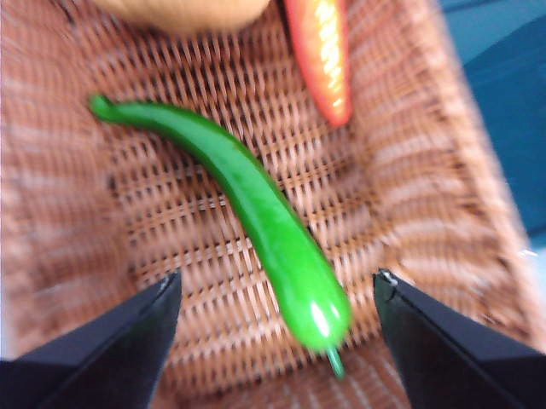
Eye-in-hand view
Compute the up-down displacement of the green pepper located at (255, 209) from the gripper's pointing axis in the end effector's frame. Answer in a sentence.
Answer:
In the end effector frame, the vertical misalignment between the approach axis and the green pepper located at (255, 209) is 0.7 cm up.
Checking alignment with the green pepper located at (255, 209): does the arm go left or right? Answer in a sentence.
Answer:
Relative to the end effector, the green pepper located at (255, 209) falls on the left.
How far in front of the tool tip does the green pepper located at (255, 209) sit along the gripper's axis, ignoring sideways offset? Answer in a sentence.
Answer:
Along where the gripper points, the separation between its tips and the green pepper located at (255, 209) is 5.3 cm.
